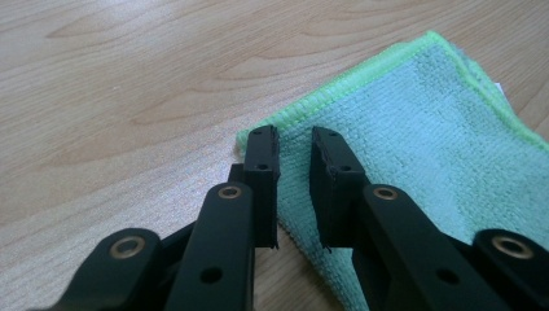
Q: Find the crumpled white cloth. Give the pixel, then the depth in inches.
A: I can't see the crumpled white cloth here.
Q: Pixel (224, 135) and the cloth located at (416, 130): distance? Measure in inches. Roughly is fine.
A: around 3 inches
